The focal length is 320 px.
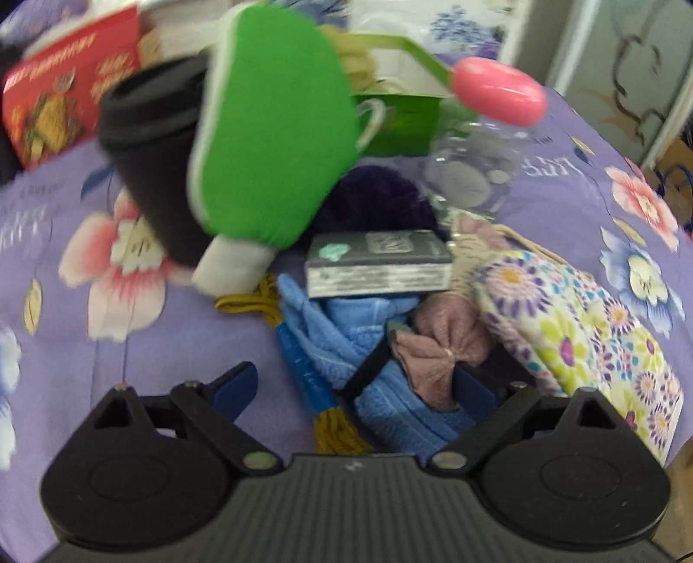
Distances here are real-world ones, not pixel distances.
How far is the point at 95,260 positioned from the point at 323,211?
0.18 m

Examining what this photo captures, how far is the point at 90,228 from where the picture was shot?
0.20m

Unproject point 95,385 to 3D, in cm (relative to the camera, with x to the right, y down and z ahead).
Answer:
(-15.5, 5.8, 13.8)

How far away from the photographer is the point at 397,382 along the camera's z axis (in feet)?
0.42

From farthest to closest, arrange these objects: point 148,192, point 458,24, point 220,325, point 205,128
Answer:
point 458,24
point 220,325
point 148,192
point 205,128

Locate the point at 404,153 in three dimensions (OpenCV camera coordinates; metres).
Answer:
(0.046, -0.130, 0.290)

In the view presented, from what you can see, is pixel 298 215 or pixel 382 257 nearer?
pixel 382 257

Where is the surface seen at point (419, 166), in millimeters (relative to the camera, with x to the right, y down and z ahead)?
(59, -116, 288)

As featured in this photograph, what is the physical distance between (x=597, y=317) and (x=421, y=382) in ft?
0.43

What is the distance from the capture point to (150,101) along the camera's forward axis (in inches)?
3.93

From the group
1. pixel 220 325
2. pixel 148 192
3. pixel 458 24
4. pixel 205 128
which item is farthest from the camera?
pixel 458 24

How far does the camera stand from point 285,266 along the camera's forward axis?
0.20m

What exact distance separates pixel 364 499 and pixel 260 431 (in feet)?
0.37

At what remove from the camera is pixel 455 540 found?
0.04m

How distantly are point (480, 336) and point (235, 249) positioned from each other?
0.384 ft

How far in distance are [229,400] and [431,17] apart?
583mm

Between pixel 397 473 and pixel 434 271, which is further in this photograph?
pixel 434 271

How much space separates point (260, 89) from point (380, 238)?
0.09 meters

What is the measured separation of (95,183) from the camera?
0.23 m

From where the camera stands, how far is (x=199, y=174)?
0.12 m

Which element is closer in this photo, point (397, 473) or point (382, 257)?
point (397, 473)

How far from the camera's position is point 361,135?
187 millimetres

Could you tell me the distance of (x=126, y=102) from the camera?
0.10m
